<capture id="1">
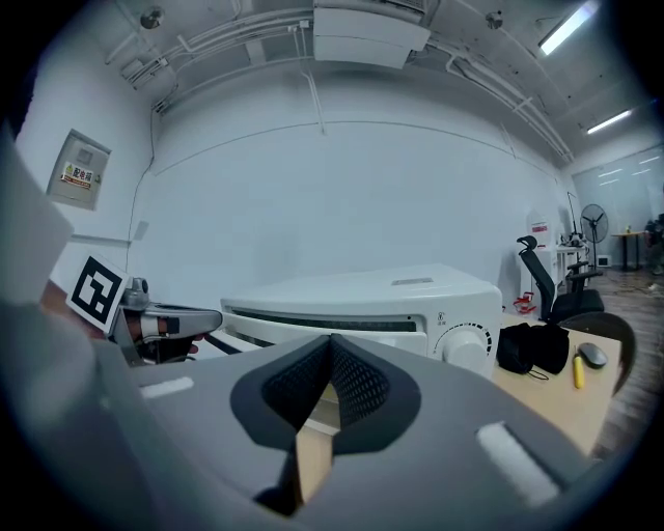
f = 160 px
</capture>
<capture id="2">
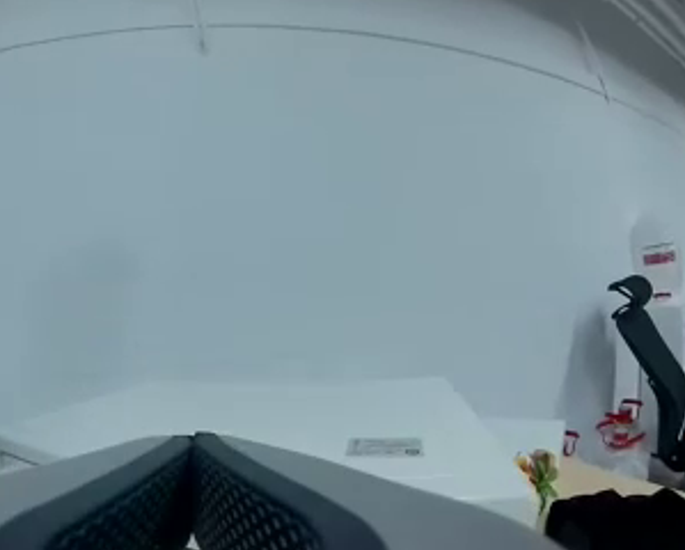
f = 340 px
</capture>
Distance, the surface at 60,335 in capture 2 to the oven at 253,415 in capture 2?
79.7 centimetres

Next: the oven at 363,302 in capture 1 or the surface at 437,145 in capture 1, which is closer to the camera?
the oven at 363,302 in capture 1

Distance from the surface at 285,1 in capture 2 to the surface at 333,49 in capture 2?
28.3 centimetres

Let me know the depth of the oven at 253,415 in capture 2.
30.2 centimetres

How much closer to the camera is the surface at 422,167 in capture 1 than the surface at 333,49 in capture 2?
20.8 centimetres

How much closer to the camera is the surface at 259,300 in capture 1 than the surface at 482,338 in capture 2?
112.9 centimetres

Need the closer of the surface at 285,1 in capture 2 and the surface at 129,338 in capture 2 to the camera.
the surface at 129,338 in capture 2

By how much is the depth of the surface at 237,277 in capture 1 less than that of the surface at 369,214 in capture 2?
25.2 centimetres

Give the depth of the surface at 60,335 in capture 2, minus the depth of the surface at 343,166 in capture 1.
-25.8 centimetres

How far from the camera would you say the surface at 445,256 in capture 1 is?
101.5 centimetres

